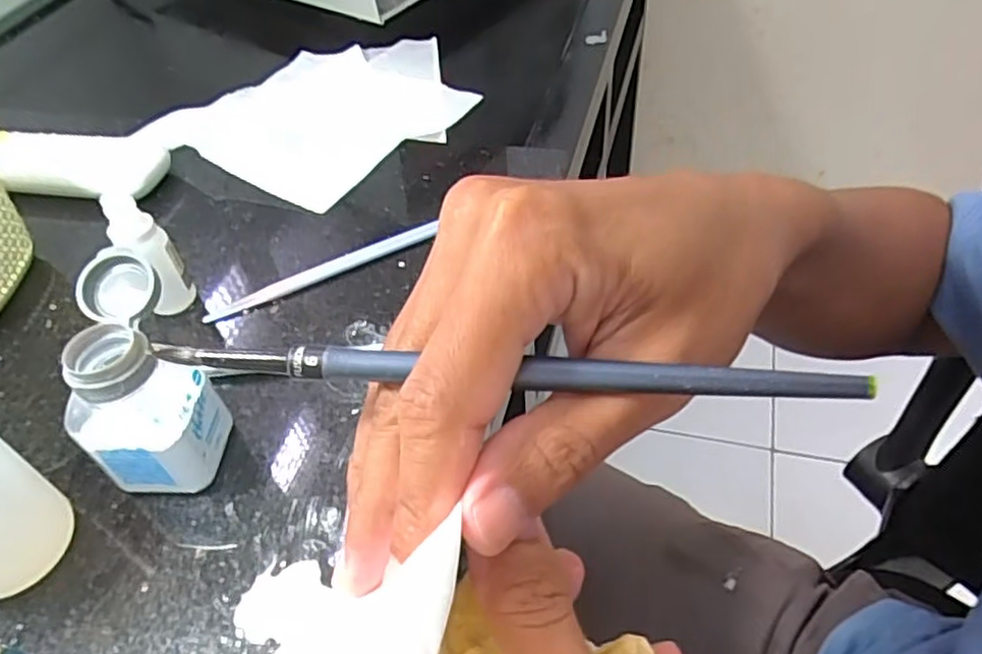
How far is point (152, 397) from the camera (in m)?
0.24
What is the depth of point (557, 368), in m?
0.15
